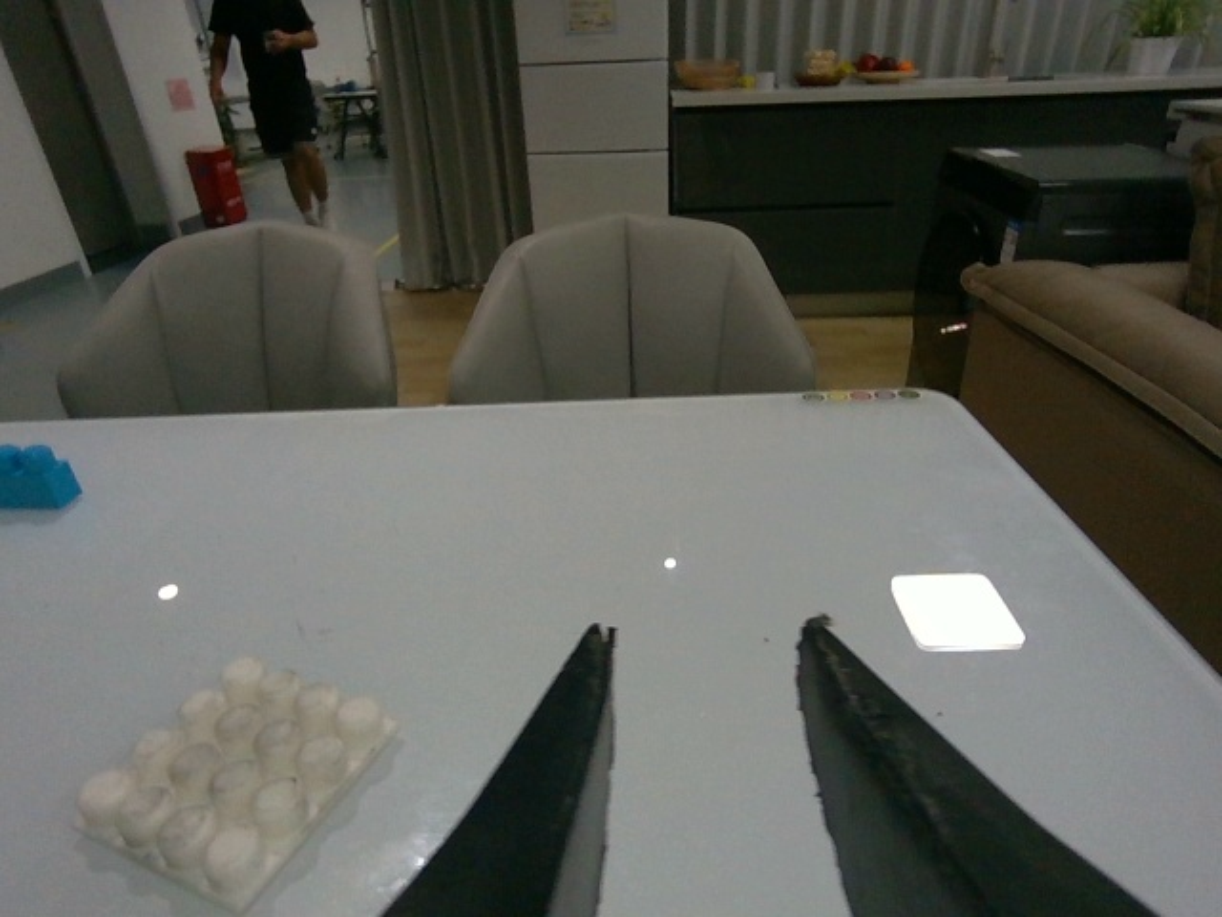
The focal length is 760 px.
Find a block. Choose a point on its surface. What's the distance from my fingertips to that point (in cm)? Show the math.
Where the fingertips would meet: at (671, 638), depth ≈ 10.0 cm
Block: at (35, 478), depth ≈ 72.6 cm
Forward = object depth - fingertip depth = 72.6 - 10.0 = 62.6 cm
Right of the fingertips ≈ -56.4 cm
Down from the fingertips ≈ -1.2 cm
Straight-line distance = √(forward² + right² + down²) = √(62.6² + (-56.4)² + (-1.2)²) = 84.3 cm
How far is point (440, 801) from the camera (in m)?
0.439
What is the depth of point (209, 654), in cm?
55.7
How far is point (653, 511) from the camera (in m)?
0.704
